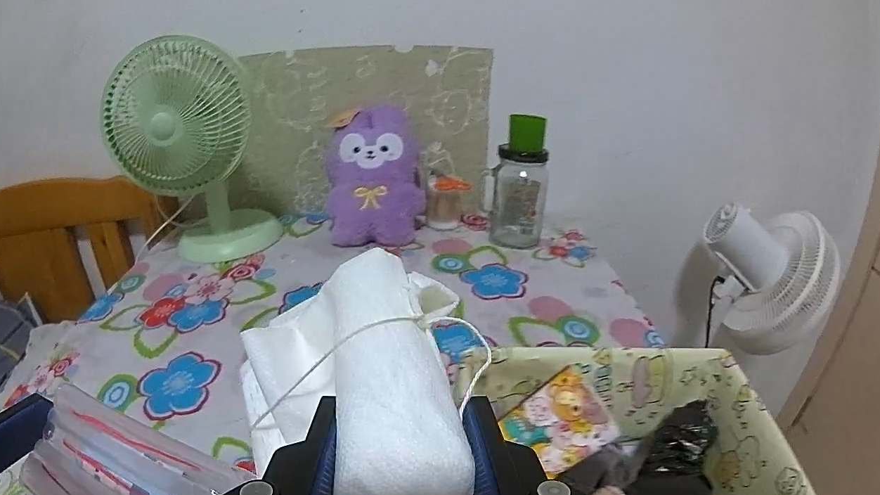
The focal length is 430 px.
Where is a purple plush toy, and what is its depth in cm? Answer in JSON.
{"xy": [371, 184], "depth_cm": 58.4}
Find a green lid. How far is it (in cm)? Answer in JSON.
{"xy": [528, 133], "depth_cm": 53.0}
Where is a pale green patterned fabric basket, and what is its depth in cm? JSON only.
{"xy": [751, 422], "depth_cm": 19.7}
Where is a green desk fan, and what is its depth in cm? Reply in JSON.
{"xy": [175, 135], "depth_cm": 44.4}
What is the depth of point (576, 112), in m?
0.631
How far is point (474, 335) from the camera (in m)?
0.431
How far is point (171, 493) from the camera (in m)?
0.106
